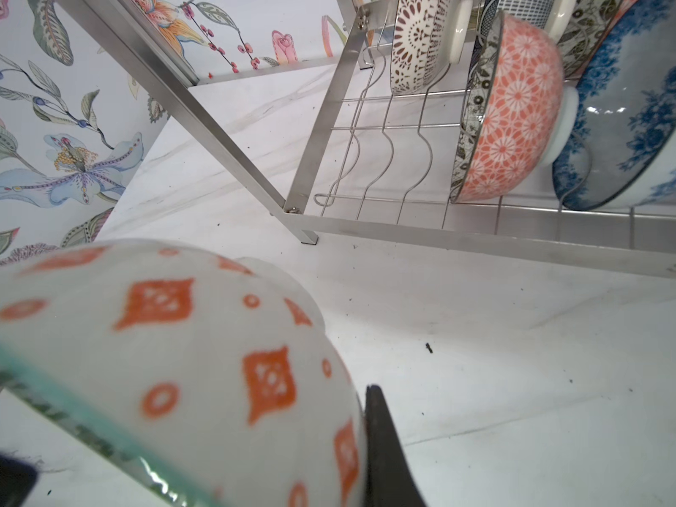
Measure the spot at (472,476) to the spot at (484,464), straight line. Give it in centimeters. Approximately 1.1 cm.
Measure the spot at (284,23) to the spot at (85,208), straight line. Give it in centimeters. Approximately 48.5 cm.
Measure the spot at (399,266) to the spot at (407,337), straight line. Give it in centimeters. Approximately 6.1 cm.
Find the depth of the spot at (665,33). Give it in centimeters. Approximately 15.6 cm.
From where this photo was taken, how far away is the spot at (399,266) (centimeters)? Approximately 26.8 cm.
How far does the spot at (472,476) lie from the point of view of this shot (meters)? Approximately 0.196 m.
